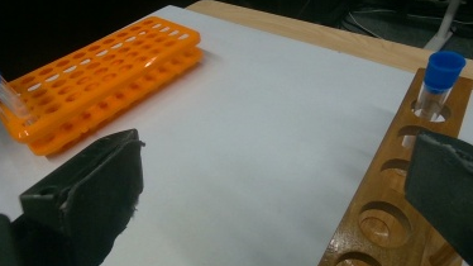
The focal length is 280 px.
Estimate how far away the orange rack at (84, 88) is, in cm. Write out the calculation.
True size ~ 23.5 cm
Edges: (8, 129), (197, 35)
Size in the image = sqrt((197 - 8)**2 + (129 - 35)**2) = 211 px
Distance from the camera = focal length * true size / size in the image = 280 * 23.5 / 211 = 31.2 cm
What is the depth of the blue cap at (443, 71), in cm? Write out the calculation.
True size ~ 2.2 cm
Edges: (438, 92), (449, 52)
Size in the image = sqrt((449 - 438)**2 + (92 - 52)**2) = 41 px
Distance from the camera = focal length * true size / size in the image = 280 * 2.2 / 41 = 15.0 cm
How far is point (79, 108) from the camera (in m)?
0.294
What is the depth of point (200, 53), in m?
0.392
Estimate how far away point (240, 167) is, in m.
0.266
